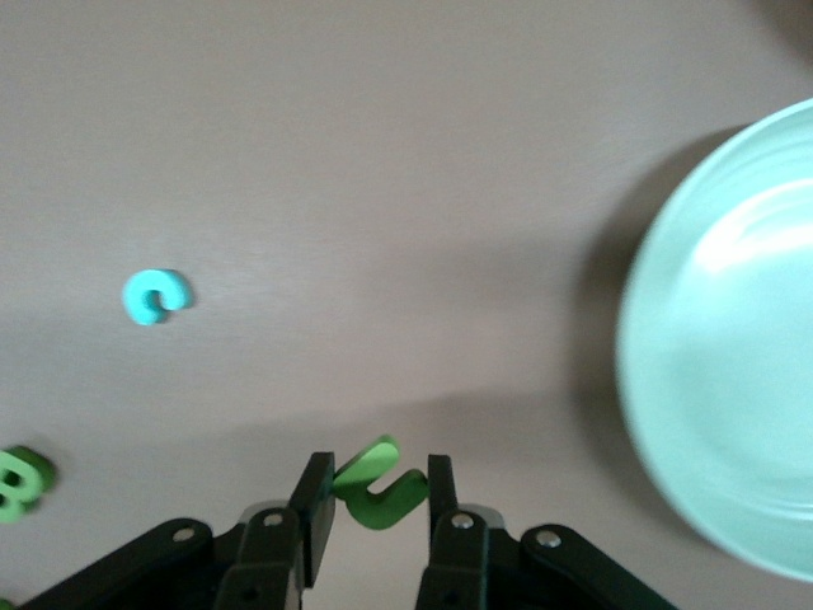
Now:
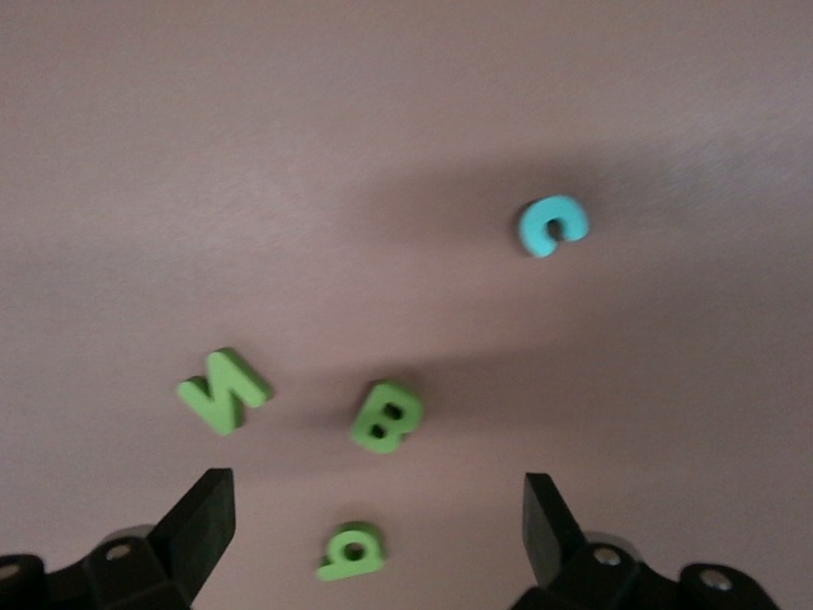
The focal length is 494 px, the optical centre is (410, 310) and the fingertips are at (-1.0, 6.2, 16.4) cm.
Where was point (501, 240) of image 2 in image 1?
[110, 308]
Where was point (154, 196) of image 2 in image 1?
out of view
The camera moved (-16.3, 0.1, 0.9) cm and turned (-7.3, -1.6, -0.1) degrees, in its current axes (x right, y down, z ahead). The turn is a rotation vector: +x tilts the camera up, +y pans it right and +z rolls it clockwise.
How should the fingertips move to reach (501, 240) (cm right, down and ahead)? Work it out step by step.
In image 1: (110, 308)
Lens distortion: small
With the camera's turn undone = (110, 308) rotated by (7.3, 1.6, 0.1) degrees = (126, 245)
Shift in x = 126 − 501 = -375 px
Pixels from centre = 126 − 410 = -284 px
Depth = (focal length × move right − pixels from centre × move ahead) / shift = (494 × (-16.3) − (-284) × 0.9) / (-375) = (-8052.2 − (-255.6)) / (-375) = -7796.6 / (-375) = 20.8 cm
Right of the camera = (x − centre x) × depth / focal length = (501 − 410) × 20.8 / 494 = 3.8 cm
Down from the camera = (y − centre y) × depth / focal length = (240 − 310) × 20.8 / 494 = -2.9 cm
From the fingertips = (right, down, depth) − fingertips = (3.8, -2.9, 20.8) − (-1.0, 6.2, 16.4) = (4.8, -9.1, 4.4) cm
Would closing now pinch that exact spot? no
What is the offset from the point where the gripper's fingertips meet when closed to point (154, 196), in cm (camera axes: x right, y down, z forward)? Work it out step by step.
In image 1: out of view, so can't triangulate
Depth by eye ≈ 21.0 cm
Right of the camera = (x − centre x) × depth / focal length = (154 − 410) × 21.0 / 494 = -10.9 cm
Down from the camera = (y − centre y) × depth / focal length = (196 − 310) × 21.0 / 494 = -4.8 cm
From the fingertips = (right, down, depth) − fingertips = (-10.9, -4.8, 21.0) − (-1.0, 6.2, 16.4) = (-9.9, -11.0, 4.6) cm
Would closing now pinch that exact spot? no
